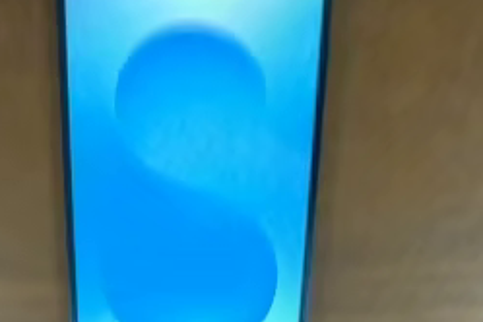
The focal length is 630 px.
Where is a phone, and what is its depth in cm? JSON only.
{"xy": [193, 4], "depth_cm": 17.5}
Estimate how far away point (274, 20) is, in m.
0.17
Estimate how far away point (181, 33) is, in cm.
17.7
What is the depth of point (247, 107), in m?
0.18
